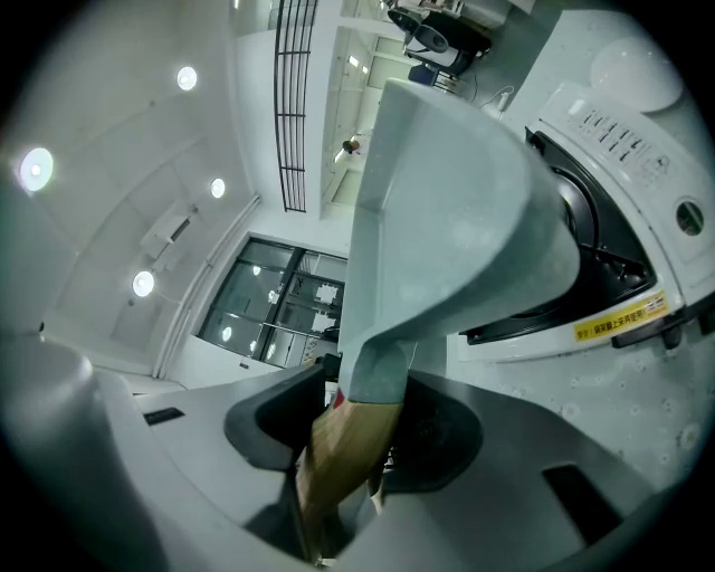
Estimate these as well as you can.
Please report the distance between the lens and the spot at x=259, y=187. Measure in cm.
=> 416.0 cm
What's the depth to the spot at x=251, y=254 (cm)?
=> 426.9 cm
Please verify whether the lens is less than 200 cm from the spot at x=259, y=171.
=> no
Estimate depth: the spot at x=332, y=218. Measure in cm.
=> 492.3 cm
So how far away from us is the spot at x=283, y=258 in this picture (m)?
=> 4.399 m
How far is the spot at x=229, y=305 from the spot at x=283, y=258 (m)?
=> 1.845 m
